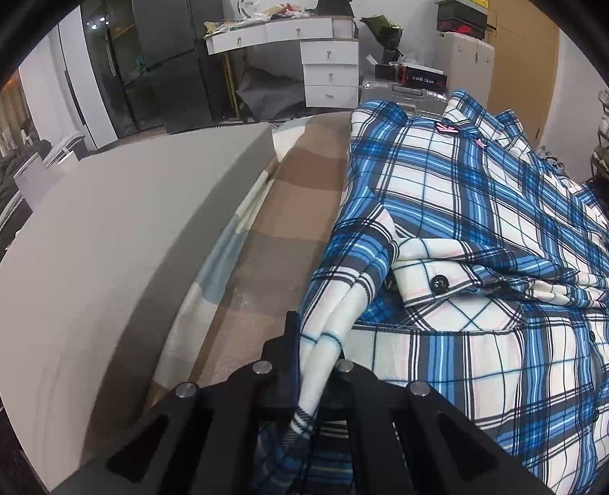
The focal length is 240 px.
Q1. Please tell me the depth of the spot at pixel (332,397) as seen from the camera.
1) 73 mm 2) 38 mm
A1. 1

Q2. From this vantage point, how far off is the spot at pixel (224,243)?
1) 86 mm 2) 149 mm 3) 259 mm
A2. 2

Q3. For the spot at pixel (166,81) and the spot at pixel (126,217), which is farther from the camera?
1) the spot at pixel (126,217) 2) the spot at pixel (166,81)
A3. 2

Q4. Of the spot at pixel (474,314) and the spot at pixel (271,421), which one is farther from the camera?
1) the spot at pixel (474,314) 2) the spot at pixel (271,421)
A4. 1

